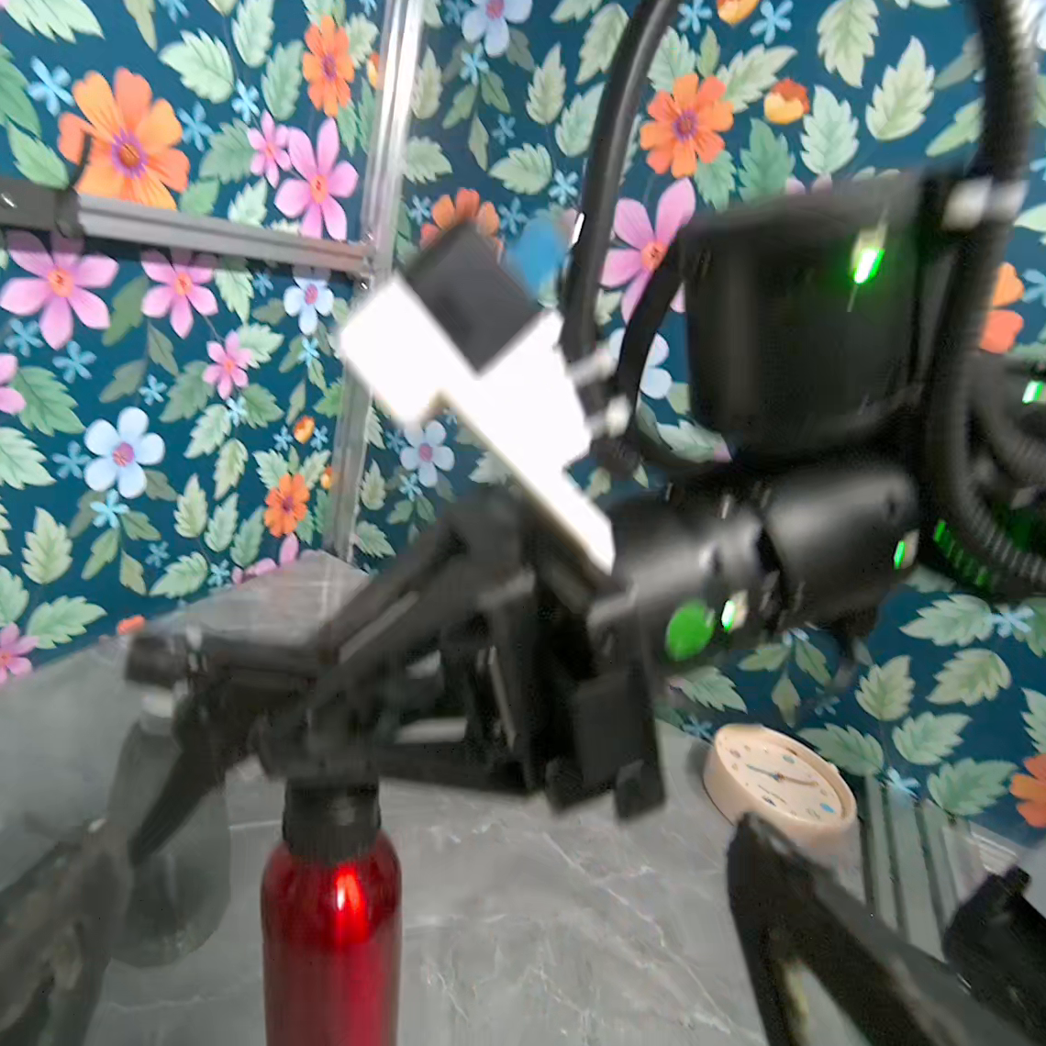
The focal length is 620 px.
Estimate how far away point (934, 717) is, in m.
0.627
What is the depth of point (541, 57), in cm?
67.5
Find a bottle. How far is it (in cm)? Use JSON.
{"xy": [332, 875], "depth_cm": 19.2}
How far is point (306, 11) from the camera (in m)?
0.643
